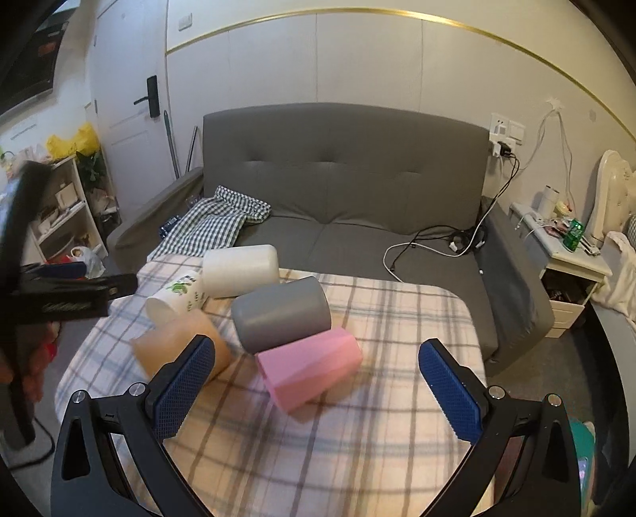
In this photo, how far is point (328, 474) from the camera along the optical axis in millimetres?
171

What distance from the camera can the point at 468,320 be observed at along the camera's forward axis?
31.3cm

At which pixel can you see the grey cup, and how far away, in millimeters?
(280, 318), 254 millimeters

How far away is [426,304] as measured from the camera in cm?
34.3

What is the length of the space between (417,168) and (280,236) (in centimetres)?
55.1

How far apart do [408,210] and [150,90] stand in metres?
1.476

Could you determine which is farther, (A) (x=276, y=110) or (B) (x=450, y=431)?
(A) (x=276, y=110)

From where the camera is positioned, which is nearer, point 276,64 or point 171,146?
point 276,64

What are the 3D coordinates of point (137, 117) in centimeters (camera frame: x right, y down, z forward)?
(-111.2, -91.9, 97.3)

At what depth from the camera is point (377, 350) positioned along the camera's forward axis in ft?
0.940

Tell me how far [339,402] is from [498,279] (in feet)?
2.127

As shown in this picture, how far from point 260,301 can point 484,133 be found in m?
0.915

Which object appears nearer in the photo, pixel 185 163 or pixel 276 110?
pixel 276 110

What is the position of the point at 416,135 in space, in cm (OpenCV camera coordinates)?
(33.9, -45.5, 71.3)

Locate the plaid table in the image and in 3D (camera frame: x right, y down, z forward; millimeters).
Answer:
(378,318), at (82, 71, 327)

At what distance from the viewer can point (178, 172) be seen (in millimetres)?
1054

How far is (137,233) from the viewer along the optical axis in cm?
73.2

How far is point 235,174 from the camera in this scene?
0.947 metres

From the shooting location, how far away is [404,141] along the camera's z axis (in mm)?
736

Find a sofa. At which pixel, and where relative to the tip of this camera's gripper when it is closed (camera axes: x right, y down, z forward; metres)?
[358,191], offset (0.143, -0.315, 0.735)
